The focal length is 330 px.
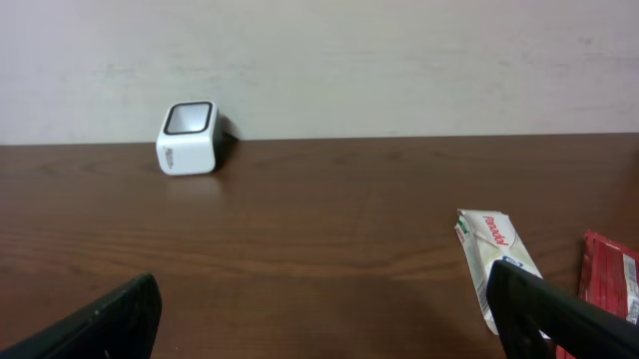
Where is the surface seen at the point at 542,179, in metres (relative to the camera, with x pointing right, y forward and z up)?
(0.325, 0.461, -0.003)

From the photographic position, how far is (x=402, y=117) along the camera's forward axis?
590 millimetres

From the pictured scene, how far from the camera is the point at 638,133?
57.6 centimetres

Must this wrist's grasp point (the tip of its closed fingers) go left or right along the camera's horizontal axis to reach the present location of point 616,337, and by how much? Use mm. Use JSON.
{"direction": "right", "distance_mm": 53}

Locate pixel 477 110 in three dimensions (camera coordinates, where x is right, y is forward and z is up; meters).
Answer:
(0.287, 0.574, 0.121)

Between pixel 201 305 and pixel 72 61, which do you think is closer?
pixel 201 305

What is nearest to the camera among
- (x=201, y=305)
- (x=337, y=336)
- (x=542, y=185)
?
(x=337, y=336)

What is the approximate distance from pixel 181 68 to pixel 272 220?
0.349 meters

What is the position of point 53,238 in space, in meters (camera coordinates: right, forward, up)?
(-0.325, 0.397, -0.075)

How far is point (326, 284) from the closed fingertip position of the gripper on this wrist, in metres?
0.232

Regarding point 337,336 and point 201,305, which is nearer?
point 337,336

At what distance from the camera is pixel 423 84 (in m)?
0.557

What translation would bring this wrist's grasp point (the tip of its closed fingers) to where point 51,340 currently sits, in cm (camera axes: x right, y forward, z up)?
(-5.0, -3.4, 0.4)

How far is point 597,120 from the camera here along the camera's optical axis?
0.569 m

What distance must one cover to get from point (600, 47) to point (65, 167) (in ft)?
3.005

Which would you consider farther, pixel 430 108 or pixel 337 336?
pixel 430 108

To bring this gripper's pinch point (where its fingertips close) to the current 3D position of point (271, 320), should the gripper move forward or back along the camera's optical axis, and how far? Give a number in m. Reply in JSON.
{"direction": "forward", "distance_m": 0.190}

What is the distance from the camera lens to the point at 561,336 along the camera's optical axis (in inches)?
2.55

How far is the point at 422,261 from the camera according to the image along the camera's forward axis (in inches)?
13.24

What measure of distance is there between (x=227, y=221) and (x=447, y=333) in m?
0.276

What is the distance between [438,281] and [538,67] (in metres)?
0.436

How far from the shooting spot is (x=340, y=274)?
1.072 feet

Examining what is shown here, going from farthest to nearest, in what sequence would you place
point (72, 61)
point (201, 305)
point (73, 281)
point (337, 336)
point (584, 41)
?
point (72, 61), point (584, 41), point (73, 281), point (201, 305), point (337, 336)

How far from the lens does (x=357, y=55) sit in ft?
1.771

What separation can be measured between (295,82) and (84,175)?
0.388m

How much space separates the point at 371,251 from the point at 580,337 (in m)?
0.297

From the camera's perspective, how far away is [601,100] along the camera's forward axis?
55.0cm
